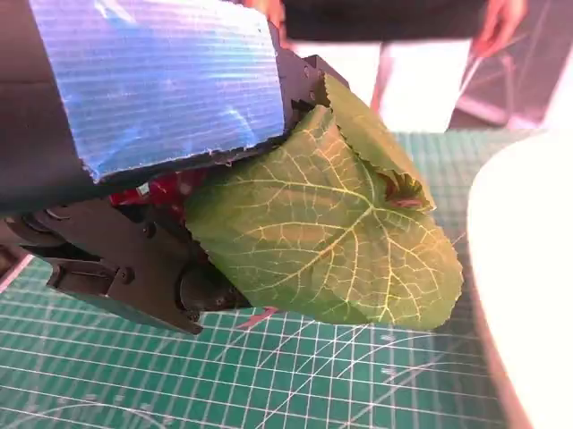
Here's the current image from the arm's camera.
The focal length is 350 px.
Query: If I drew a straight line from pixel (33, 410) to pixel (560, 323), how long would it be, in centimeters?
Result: 28.1 centimeters
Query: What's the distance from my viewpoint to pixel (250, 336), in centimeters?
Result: 20.1 centimeters
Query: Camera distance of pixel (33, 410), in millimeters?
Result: 184 millimeters
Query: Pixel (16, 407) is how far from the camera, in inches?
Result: 7.3 inches
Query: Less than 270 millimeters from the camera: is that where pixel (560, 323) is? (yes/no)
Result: yes
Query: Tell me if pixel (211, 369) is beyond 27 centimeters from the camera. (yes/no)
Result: no
